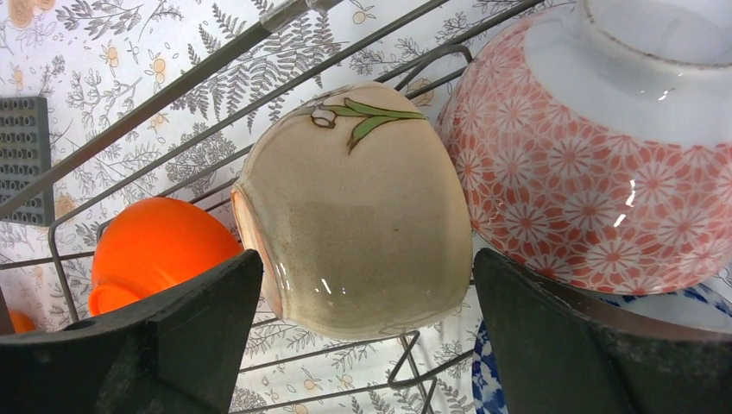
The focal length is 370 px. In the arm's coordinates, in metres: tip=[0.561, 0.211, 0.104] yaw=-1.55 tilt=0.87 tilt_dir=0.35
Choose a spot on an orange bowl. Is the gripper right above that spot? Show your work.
Orange bowl: pixel (163, 241)
Spot straight below the gripper: (367, 257)
Error right in the image ≈ -0.141 m
Error up in the image ≈ -0.004 m
Image right, in the arm's axes = (cos(yaw), sin(yaw)) = (cos(-1.55), sin(-1.55)) = (0.021, -1.000)
Image up, in the arm's axes = (-sin(yaw), cos(yaw)) = (1.000, 0.021)
Move = error right · image right + error up · image up = -0.141 · (0.021, -1.000) + (-0.004) · (1.000, 0.021) = (-0.007, 0.141) m
New position = tip + move = (0.561, 0.211) + (-0.007, 0.141) = (0.554, 0.352) m
Distance to move = √((-0.007)² + 0.141²) = 0.141 m
Lined up (within 0.02 m)? 0.141 ≥ 0.02, so no
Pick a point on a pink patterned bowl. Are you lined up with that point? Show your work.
Pink patterned bowl: pixel (585, 118)
Spot straight below the gripper: (367, 257)
Error right in the image ≈ 0.073 m
Error up in the image ≈ 0.046 m
Image right, in the arm's axes = (cos(yaw), sin(yaw)) = (cos(-1.55), sin(-1.55)) = (0.021, -1.000)
Image up, in the arm's axes = (-sin(yaw), cos(yaw)) = (1.000, 0.021)
Move = error right · image right + error up · image up = 0.073 · (0.021, -1.000) + 0.046 · (1.000, 0.021) = (0.048, -0.072) m
New position = tip + move = (0.561, 0.211) + (0.048, -0.072) = (0.609, 0.139) m
Distance to move = √(0.048² + (-0.072)²) = 0.087 m
Lined up (within 0.02 m)? 0.087 ≥ 0.02, so no
